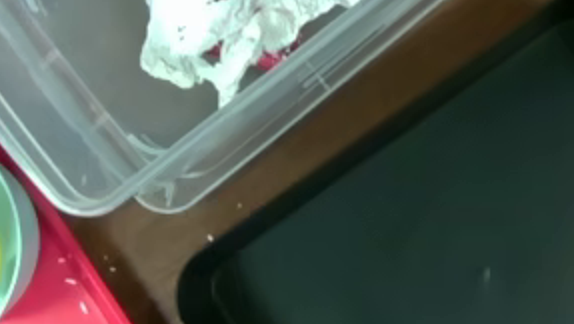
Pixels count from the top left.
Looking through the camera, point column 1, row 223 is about 35.7 cm away.
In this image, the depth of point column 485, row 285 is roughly 34.0 cm.
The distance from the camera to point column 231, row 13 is 32.1 cm.
